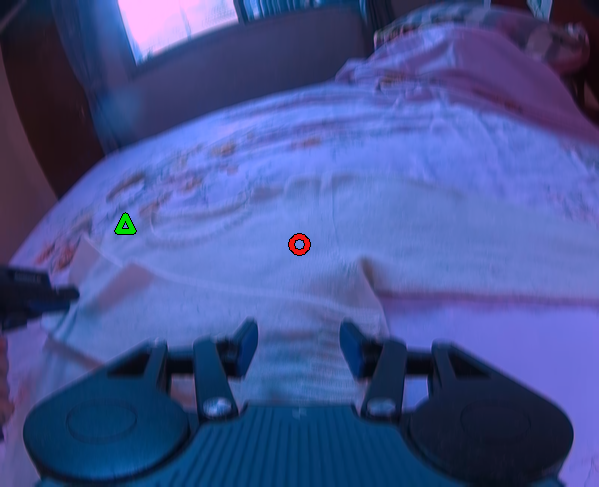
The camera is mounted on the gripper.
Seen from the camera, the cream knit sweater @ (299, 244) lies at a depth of 25 cm.
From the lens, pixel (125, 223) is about 38 cm away.
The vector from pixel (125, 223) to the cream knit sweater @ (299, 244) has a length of 31 cm.
